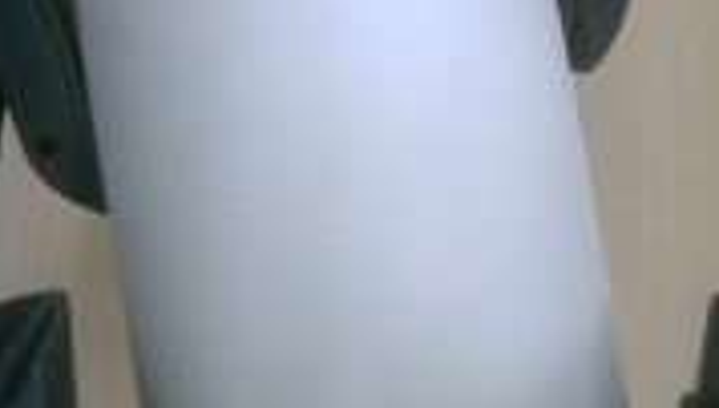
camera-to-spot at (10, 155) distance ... 18.5 centimeters
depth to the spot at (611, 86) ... 24.1 centimeters
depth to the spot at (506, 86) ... 10.4 centimeters
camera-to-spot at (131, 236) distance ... 10.6 centimeters
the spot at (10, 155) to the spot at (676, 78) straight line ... 17.4 centimeters
